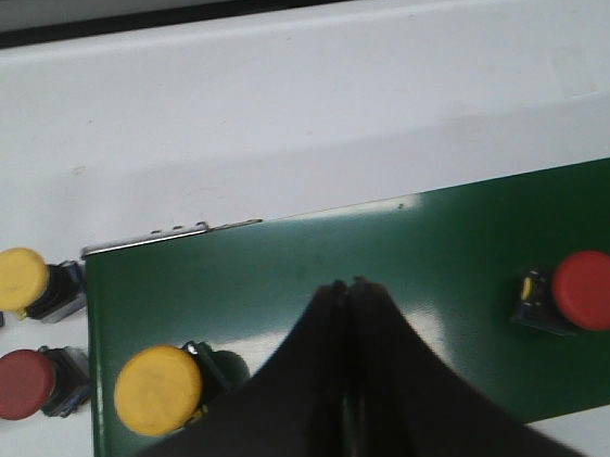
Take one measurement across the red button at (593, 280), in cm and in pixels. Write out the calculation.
Physical size: about 3.9 cm
Edges: (593, 251), (593, 329)
Size in the image = 329 - 251 = 78 px
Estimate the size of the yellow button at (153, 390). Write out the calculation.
Physical size: about 3.9 cm
Edges: (115, 390), (201, 390)
Size in the image = 201 - 115 = 86 px
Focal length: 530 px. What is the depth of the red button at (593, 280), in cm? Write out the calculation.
Depth = focal length * physical size / size in the image = 530 * 3.9 / 78 = 26.5 cm
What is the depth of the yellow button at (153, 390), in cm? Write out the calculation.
Depth = focal length * physical size / size in the image = 530 * 3.9 / 86 = 24.0 cm
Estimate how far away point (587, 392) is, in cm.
30.4
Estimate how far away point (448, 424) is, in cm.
6.7
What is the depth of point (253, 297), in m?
0.32
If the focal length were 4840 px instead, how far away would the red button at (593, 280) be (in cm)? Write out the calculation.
Depth = focal length * physical size / size in the image = 4840 * 3.9 / 78 = 242.0 cm
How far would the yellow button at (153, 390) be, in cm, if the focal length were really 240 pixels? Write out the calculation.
Depth = focal length * physical size / size in the image = 240 * 3.9 / 86 = 10.9 cm
